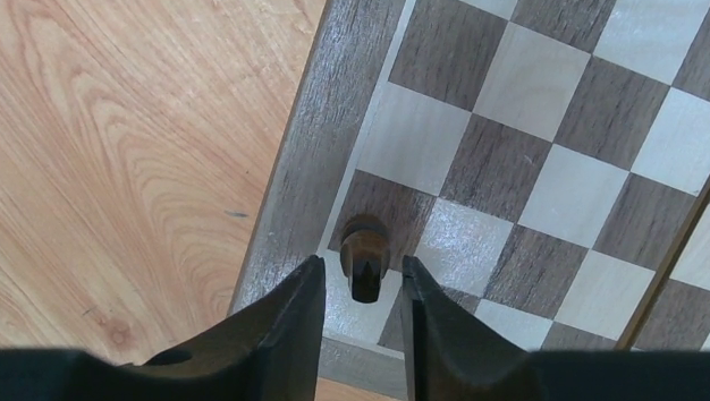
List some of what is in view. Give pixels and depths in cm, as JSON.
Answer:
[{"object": "board", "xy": [574, 195], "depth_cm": 16.7}]

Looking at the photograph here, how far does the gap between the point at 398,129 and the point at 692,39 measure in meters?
0.100

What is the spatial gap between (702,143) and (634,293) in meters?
0.059

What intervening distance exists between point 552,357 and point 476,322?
6.1 centimetres

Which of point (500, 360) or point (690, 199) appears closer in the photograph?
point (500, 360)

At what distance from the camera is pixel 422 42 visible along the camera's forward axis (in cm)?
15.4

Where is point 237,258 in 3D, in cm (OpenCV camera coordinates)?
(-4.7, 2.4, 20.1)

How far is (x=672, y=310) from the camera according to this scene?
0.586ft

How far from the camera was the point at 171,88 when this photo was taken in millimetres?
183

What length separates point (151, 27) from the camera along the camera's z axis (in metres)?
0.177

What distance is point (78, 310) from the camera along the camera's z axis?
0.681 ft

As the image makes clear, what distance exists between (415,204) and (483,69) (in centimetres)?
5.0

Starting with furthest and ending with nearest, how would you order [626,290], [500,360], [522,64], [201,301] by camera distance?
1. [201,301]
2. [626,290]
3. [522,64]
4. [500,360]

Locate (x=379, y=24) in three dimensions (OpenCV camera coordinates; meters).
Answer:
(0.008, -0.055, 0.153)

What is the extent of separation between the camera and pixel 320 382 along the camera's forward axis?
218mm

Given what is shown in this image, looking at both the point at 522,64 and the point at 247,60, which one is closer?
the point at 522,64

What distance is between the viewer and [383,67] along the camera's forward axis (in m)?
0.156

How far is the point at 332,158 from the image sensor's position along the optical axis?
164 mm
